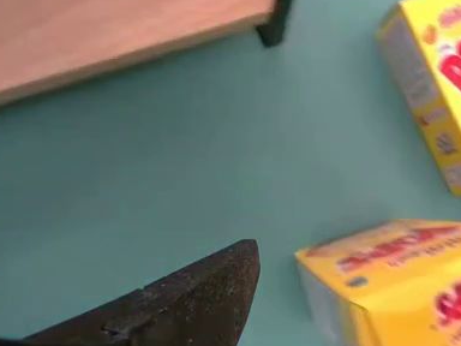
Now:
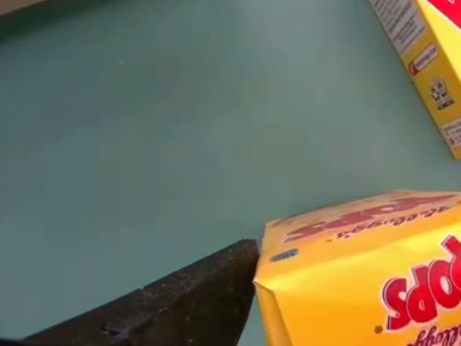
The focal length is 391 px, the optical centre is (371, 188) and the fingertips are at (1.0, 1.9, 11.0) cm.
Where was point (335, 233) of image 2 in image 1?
[385, 263]
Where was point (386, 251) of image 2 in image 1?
[434, 275]
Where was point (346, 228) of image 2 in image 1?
[391, 259]
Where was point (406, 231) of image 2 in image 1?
[442, 259]
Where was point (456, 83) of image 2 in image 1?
out of view
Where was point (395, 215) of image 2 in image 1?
[424, 246]
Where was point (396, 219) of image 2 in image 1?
[428, 249]
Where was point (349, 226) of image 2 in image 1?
[392, 256]
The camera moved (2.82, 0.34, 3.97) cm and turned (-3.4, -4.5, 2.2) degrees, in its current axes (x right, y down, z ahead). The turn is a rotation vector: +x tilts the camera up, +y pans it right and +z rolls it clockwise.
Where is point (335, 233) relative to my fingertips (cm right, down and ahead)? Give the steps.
In image 1: (385, 263)
Lens distortion: small
Without the rotation = (385, 263) rotated by (3.4, 4.5, -2.2) degrees = (418, 238)
Shift in x = 418 - 335 = 83 px
Pixels from centre = 418 - 371 = 47 px
Depth = (focal length × move right - pixels from centre × move ahead) / shift = (391 × 2.82 - 47 × 3.97) / 83 = (1102.62 - 186.59) / 83 = 916.03 / 83 = 11.0 cm
Right of the camera = (x - centre x) × depth / focal length = (335 - 371) × 11.0 / 391 = -1.0 cm
Down from the camera = (y - centre y) × depth / focal length = (233 - 188) × 11.0 / 391 = 1.3 cm
From the fingertips = (right, down, depth) - fingertips = (-1.0, 1.3, 11.0) - (1.0, 1.9, 11.0) = (-2.0, -0.6, 0.0) cm
Would closing now pinch that exact spot? maybe
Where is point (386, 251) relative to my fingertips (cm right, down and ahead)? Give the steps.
In image 1: (434, 275)
Lens distortion: small
Without the rotation = (434, 275) rotated by (3.4, 4.5, -2.2) degrees = (468, 249)
Shift in x = 468 - 386 = 82 px
Pixels from centre = 468 - 371 = 97 px
Depth = (focal length × move right - pixels from centre × move ahead) / shift = (391 × 2.82 - 97 × 3.97) / 82 = (1102.62 - 385.09) / 82 = 717.53 / 82 = 8.8 cm
Right of the camera = (x - centre x) × depth / focal length = (386 - 371) × 8.8 / 391 = 0.3 cm
Down from the camera = (y - centre y) × depth / focal length = (251 - 188) × 8.8 / 391 = 1.4 cm
From the fingertips = (right, down, depth) - fingertips = (0.3, 1.4, 8.8) - (1.0, 1.9, 11.0) = (-0.7, -0.5, -2.2) cm
Would closing now pinch that exact spot? maybe
